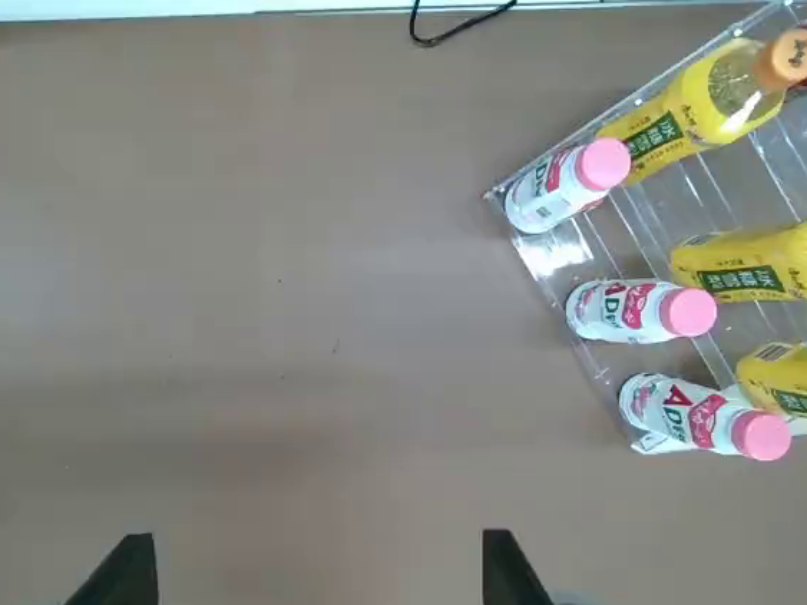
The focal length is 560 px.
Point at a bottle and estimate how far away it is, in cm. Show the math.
Pixel: (568, 184)
Edges: (553, 155), (581, 210)
Size in the image = √((581 − 553)² + (210 − 155)²) = 62 px
Real size ≈ 5.5 cm
Distance from the camera = focal length × real size / size in the image = 560 × 5.5 / 62 = 49.7 cm
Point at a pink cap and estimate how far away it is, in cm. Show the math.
Pixel: (602, 165)
Edges: (576, 164), (629, 164)
Size in the image = 629 − 576 = 53 px
Real size ≈ 4.1 cm
Distance from the camera = focal length × real size / size in the image = 560 × 4.1 / 53 = 43.3 cm
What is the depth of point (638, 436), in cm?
64.7
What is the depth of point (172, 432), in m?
0.654
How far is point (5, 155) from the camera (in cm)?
63.5
